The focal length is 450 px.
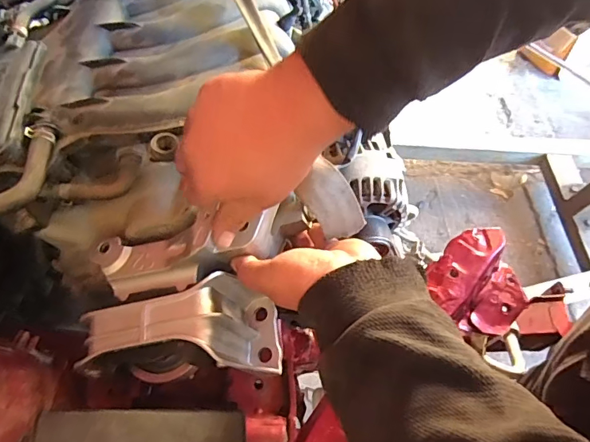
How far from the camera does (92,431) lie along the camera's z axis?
321mm

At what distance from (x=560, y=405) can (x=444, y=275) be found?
132 millimetres

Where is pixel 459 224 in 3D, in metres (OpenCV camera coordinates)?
(0.554, 0.013, 1.528)

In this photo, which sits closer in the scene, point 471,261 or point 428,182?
point 471,261

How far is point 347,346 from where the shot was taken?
1.100ft

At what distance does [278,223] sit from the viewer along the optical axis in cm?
48.3

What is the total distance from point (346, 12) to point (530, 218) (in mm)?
1496

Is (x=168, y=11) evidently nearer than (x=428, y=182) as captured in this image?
Yes

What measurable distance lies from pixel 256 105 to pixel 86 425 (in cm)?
25.9

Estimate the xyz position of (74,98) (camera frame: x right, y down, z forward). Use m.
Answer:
(-0.205, -0.113, 0.422)

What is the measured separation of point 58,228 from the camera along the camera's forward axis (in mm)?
463

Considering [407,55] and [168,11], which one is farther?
[168,11]

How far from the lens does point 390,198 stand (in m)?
0.536

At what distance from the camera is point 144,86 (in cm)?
43.7

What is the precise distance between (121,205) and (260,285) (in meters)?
0.184

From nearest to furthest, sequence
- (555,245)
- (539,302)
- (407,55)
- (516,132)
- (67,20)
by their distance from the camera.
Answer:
(407,55), (67,20), (539,302), (555,245), (516,132)

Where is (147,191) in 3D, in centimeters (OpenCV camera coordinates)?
(-15.2, -3.0, 46.9)

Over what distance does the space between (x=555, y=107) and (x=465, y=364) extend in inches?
70.32

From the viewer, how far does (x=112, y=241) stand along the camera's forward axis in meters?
0.452

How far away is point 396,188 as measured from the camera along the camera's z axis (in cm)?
54.1

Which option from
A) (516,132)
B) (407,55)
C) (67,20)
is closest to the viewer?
(407,55)

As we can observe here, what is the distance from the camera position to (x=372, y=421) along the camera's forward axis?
0.996ft

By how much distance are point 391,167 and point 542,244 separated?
117.7 cm
